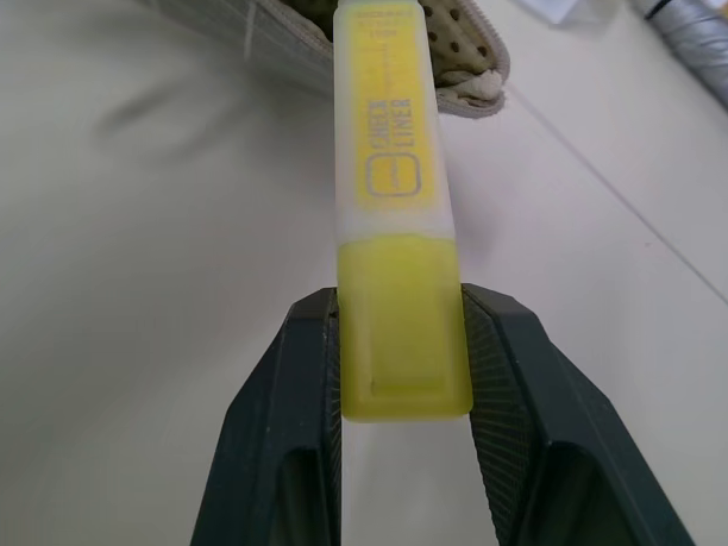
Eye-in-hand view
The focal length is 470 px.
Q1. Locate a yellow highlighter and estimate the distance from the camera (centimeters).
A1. [394, 213], 10 centimeters

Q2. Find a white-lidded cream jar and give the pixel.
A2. This photo doesn't show any white-lidded cream jar.

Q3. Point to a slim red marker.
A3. I can't see the slim red marker here.

